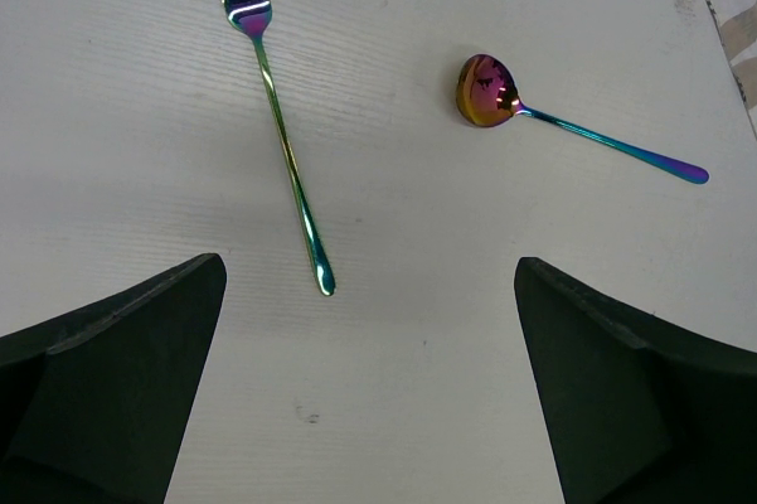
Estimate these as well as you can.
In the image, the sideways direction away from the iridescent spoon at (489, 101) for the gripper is left.
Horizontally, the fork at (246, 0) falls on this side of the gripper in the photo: left
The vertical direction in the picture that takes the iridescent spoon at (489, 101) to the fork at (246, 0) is up.
